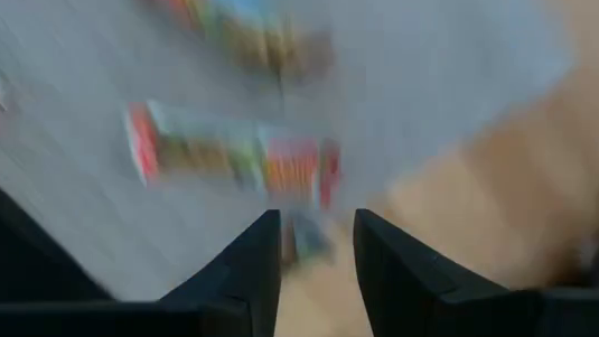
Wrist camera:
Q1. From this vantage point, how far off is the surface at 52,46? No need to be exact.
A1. 23 cm

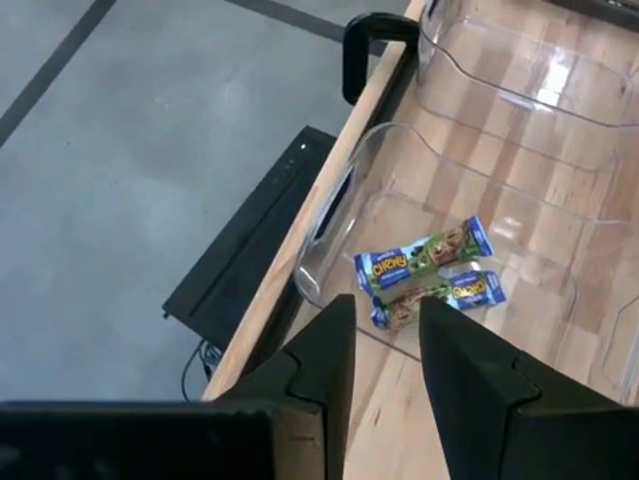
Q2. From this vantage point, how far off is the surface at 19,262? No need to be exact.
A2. 142 cm

